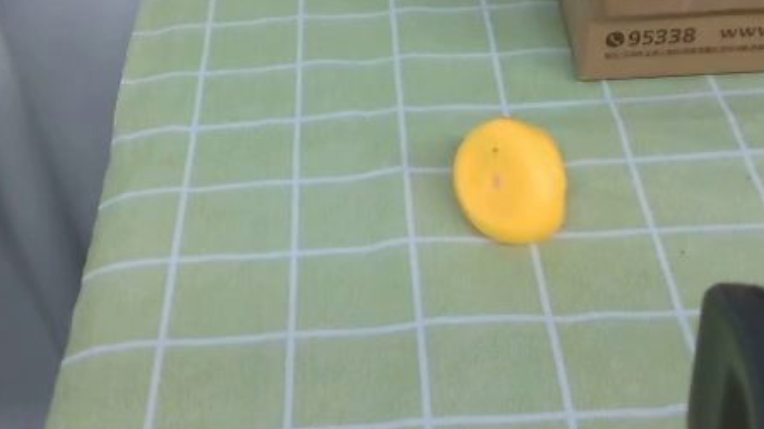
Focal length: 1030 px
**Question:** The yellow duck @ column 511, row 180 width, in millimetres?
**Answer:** 48mm

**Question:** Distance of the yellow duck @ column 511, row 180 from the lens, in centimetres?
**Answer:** 41.7cm

